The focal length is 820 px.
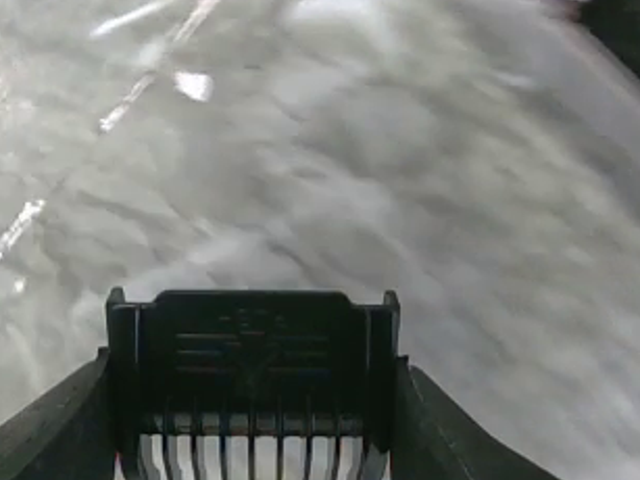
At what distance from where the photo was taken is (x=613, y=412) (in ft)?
0.69

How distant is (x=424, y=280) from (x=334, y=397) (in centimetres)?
5.8

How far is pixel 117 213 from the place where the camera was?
7.17 inches

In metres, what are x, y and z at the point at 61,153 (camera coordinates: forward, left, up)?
(0.177, 0.056, 0.019)

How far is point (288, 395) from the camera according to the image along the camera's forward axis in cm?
14.2

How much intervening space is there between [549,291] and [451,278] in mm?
24

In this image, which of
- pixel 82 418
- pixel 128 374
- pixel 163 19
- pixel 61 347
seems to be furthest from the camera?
pixel 61 347

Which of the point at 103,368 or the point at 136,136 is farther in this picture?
the point at 136,136

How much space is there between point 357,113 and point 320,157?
12mm

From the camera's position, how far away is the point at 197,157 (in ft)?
0.59

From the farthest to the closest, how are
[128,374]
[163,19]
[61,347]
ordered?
1. [61,347]
2. [163,19]
3. [128,374]

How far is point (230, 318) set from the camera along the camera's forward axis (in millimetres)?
138

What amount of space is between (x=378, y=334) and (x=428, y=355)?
0.06 meters

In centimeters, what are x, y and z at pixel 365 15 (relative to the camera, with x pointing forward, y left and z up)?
(17.3, -0.9, 4.6)

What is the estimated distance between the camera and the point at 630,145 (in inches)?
7.38

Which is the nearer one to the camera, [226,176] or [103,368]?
[103,368]

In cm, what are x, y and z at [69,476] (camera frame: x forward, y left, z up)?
(11.1, 3.5, -3.3)

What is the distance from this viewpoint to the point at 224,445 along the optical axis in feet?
0.48

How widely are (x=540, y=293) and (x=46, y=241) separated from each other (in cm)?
11.6

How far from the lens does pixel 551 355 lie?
8.00 inches

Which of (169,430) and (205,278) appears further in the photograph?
(205,278)

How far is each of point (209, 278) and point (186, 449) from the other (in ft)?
0.13

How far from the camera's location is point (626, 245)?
195mm
